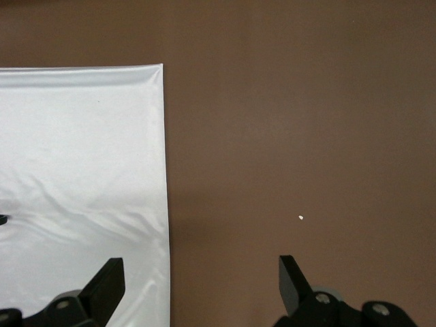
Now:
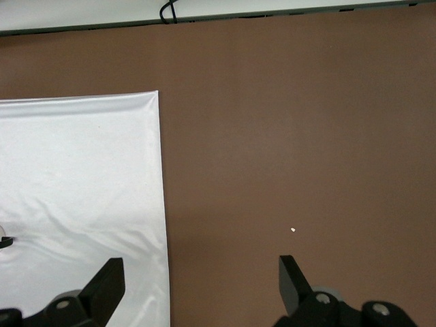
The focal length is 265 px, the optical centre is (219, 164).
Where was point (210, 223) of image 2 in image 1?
[214, 208]
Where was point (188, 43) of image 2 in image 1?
[197, 12]
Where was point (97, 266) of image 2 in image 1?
[95, 247]
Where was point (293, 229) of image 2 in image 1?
[301, 217]
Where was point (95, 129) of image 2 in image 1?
[95, 103]
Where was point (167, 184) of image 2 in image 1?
[170, 166]
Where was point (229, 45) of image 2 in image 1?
[242, 16]
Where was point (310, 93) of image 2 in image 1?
[326, 73]
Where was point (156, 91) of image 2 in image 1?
[160, 64]
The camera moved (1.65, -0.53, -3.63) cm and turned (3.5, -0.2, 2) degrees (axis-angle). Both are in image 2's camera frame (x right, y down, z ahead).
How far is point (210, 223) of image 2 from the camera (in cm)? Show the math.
Match in image 1: (214, 208)
Lens distortion: small
Without the rotation = (214, 208) rotated by (-3.5, 0.2, -2) degrees = (217, 225)
Parallax in x = 217 − 210 = 7 px, too small to triangulate
Depth ≈ 63.1 cm
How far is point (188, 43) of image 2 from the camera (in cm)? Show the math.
Match in image 1: (197, 12)
Lens distortion: small
Without the rotation = (197, 12) rotated by (-3.5, 0.2, -2) degrees = (194, 34)
Parallax in y = 34 − 43 = -9 px, too small to triangulate
Depth ≈ 64.7 cm
